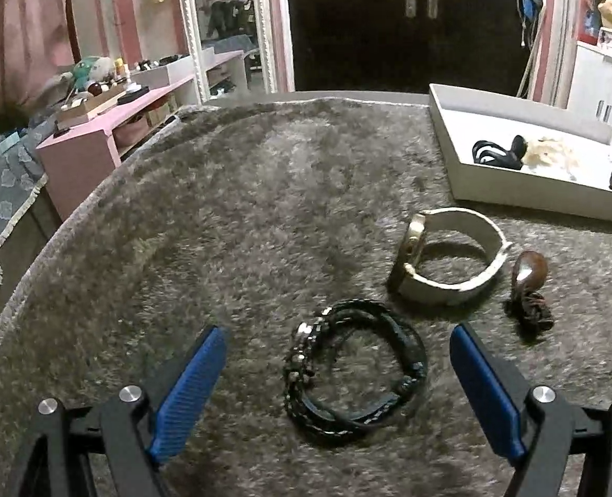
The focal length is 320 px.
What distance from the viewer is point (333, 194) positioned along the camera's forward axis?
0.830ft

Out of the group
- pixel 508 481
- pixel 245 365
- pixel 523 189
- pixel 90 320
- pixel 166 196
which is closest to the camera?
pixel 508 481

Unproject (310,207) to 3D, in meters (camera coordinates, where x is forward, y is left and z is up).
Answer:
(0.243, -0.003, 0.031)

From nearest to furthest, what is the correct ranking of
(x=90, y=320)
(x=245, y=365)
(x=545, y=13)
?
(x=245, y=365) < (x=90, y=320) < (x=545, y=13)

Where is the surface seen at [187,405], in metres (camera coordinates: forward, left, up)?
(0.080, 0.034, -0.044)

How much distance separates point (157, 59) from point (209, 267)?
5.749 feet

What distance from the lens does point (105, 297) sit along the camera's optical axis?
0.188 metres

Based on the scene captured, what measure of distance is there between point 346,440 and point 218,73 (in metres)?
2.235

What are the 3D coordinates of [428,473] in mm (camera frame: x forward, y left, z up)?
(103, -48, -94)

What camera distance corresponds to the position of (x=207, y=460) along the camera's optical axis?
0.115 meters

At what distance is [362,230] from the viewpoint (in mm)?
219

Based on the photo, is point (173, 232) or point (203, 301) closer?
point (203, 301)

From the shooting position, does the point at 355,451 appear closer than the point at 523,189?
Yes

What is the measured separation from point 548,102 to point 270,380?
6.525ft

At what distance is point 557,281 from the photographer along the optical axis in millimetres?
166

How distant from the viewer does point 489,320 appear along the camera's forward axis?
155mm

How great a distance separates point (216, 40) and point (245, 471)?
214.6 cm

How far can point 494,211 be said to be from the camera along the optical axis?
0.736ft

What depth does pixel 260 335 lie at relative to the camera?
165mm

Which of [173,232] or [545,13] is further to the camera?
[545,13]

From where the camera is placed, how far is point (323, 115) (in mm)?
379

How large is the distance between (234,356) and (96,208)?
23.0 centimetres

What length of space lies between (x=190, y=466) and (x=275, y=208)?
0.185 metres
